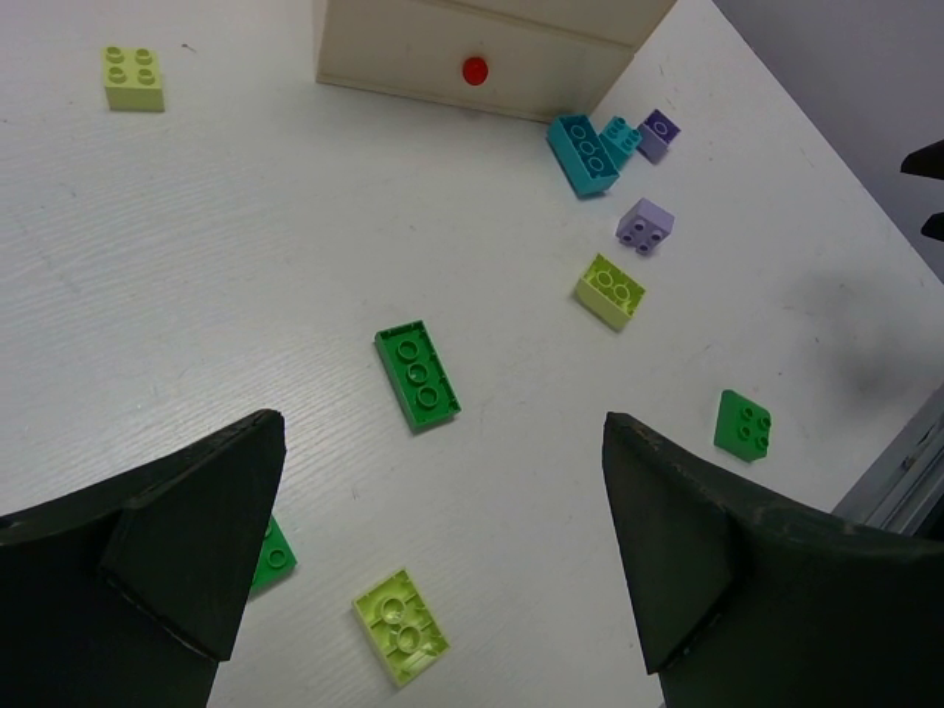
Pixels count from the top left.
Q: If the camera's axes are x right, y down, z forward, what are the coordinates of the red knob relative to the camera, in inches?
A: (0.4, -8.5, 16.8)
